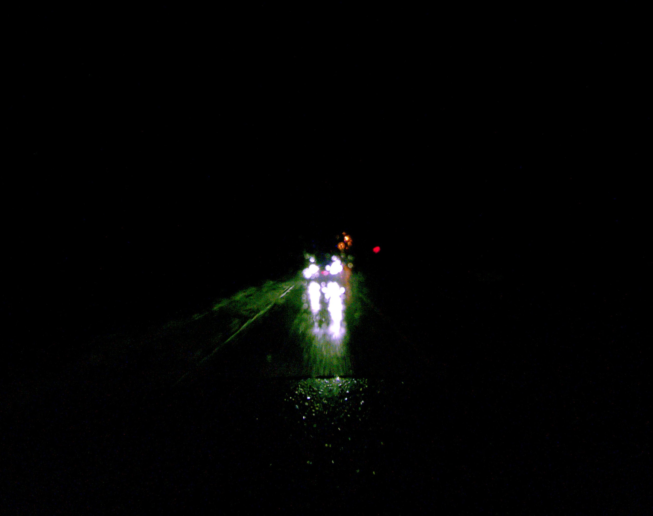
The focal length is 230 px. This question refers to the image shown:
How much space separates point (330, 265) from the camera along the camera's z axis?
18315 millimetres

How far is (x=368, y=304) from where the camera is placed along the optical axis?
26.6 ft

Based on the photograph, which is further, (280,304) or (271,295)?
(271,295)

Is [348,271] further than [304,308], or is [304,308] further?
[348,271]

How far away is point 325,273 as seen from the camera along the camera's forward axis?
16652 millimetres

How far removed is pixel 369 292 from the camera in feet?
35.3

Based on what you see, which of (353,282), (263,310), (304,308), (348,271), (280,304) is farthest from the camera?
(348,271)

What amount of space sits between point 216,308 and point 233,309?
0.46 m

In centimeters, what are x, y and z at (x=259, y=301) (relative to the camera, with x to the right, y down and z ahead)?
(-250, 151, 842)

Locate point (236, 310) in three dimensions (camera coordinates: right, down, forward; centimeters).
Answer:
(-278, 151, 695)

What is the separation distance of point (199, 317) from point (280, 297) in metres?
3.81

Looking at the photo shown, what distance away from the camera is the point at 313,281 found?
16.3 metres

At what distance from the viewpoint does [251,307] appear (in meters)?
7.46

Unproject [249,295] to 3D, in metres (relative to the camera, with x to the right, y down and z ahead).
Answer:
(-3.21, 1.45, 9.45)

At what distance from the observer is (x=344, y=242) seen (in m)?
72.3

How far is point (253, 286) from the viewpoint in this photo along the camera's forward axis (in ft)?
39.0

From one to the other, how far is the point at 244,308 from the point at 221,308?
66cm

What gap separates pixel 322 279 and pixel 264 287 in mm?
6044

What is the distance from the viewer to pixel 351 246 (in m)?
69.0

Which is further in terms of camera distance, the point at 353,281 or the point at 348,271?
the point at 348,271

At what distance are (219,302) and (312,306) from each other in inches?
123

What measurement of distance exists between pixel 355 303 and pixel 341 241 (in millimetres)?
64960

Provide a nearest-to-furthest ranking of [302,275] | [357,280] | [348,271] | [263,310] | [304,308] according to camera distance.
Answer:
[263,310]
[304,308]
[357,280]
[302,275]
[348,271]
